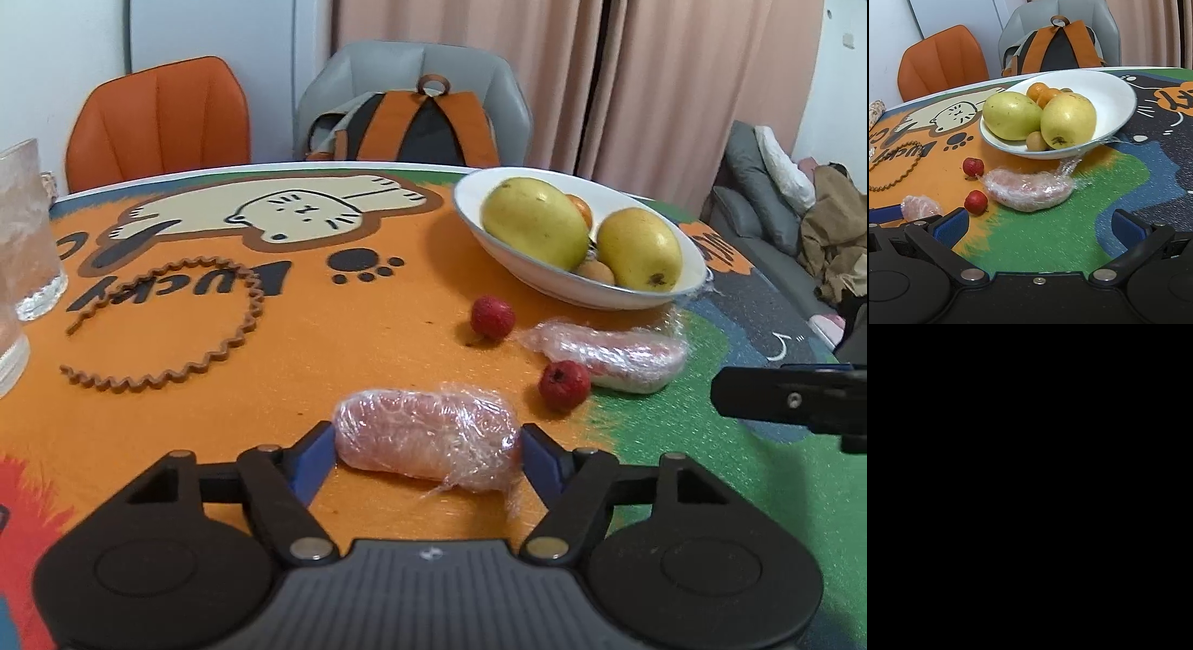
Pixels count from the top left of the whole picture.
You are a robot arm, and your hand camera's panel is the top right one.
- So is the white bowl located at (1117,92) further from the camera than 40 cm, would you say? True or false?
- False
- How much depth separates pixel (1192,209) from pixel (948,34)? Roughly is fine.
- 80 cm
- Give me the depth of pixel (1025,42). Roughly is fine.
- 75 cm
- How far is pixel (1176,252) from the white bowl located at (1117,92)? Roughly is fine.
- 25 cm
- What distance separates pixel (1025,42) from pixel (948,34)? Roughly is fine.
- 51 cm
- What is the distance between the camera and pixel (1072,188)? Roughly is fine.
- 21 cm
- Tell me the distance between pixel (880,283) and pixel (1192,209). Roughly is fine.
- 22 cm
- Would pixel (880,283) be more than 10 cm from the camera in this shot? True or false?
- False
